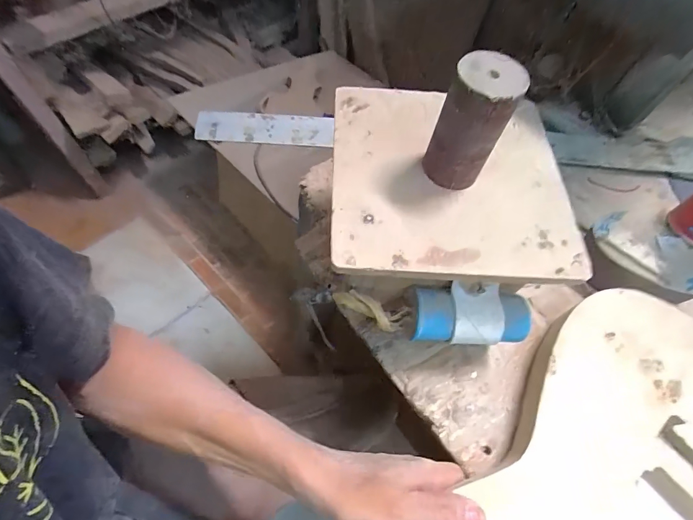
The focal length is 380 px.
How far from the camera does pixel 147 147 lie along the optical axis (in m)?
1.173

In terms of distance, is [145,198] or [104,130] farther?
[145,198]

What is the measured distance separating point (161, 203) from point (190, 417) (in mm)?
1137

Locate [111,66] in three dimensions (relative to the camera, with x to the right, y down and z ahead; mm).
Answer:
(-685, -563, 1099)

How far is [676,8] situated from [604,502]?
1.648 ft

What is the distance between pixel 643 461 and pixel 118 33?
1.371 m

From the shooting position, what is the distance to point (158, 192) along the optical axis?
1305 millimetres

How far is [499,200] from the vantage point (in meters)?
0.308

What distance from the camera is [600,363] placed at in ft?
1.118

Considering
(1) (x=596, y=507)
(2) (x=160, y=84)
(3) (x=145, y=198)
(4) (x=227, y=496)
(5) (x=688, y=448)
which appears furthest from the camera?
(3) (x=145, y=198)

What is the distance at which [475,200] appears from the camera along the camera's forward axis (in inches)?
11.97

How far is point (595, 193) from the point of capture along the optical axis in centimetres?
49.8

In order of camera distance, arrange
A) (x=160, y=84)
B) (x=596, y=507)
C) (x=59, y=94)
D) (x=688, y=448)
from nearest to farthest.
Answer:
(x=596, y=507) < (x=688, y=448) < (x=59, y=94) < (x=160, y=84)

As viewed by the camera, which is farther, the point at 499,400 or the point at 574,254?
the point at 499,400

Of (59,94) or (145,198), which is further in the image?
(145,198)

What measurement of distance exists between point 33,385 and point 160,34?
1113 mm

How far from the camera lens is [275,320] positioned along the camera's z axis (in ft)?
3.663

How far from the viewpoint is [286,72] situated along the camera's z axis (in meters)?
1.138

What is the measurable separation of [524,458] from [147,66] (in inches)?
51.09

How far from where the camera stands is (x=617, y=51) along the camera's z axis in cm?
45.4

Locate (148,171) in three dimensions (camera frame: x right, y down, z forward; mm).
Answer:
(-681, -305, 1298)

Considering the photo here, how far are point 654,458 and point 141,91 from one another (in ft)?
4.530

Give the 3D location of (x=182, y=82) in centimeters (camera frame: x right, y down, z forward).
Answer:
(-48.0, -51.9, 110.1)
